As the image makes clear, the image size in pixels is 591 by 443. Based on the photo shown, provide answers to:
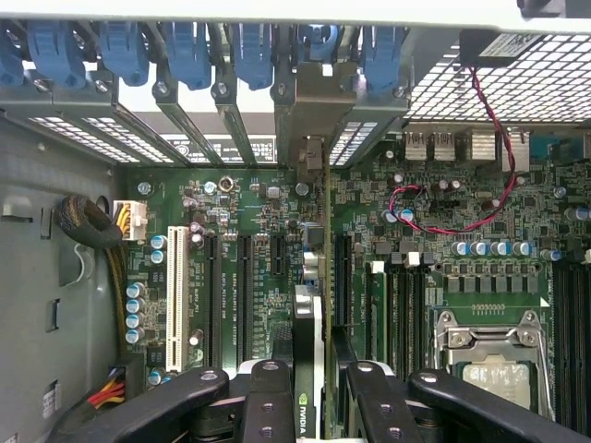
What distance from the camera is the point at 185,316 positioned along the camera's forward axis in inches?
8.72

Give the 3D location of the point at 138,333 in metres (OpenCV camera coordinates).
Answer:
(-0.096, 0.066, 0.222)

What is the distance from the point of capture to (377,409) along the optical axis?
8.2 cm

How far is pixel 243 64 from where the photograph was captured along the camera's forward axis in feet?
0.370

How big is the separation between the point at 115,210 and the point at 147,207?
2.3 cm

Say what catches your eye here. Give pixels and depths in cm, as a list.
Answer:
- processor socket (488, 360): 22.7 cm
- motherboard (259, 240): 23.1 cm
- blue clips (185, 46): 10.8 cm
- gpu (305, 324): 13.9 cm

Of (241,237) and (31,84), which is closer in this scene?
(31,84)

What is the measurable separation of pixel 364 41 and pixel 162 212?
16.4 centimetres

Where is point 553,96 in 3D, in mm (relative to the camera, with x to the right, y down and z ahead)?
(119, -59, 165)

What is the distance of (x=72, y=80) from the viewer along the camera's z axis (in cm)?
11.6

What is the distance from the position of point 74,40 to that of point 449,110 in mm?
164

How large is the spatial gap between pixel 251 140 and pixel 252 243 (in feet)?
0.241

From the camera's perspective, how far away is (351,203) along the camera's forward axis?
0.234 meters

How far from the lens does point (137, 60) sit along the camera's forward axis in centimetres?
11.2

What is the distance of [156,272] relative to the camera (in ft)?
0.741

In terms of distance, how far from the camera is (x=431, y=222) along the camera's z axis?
235mm

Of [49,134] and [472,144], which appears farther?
[472,144]

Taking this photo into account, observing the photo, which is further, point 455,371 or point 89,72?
point 455,371
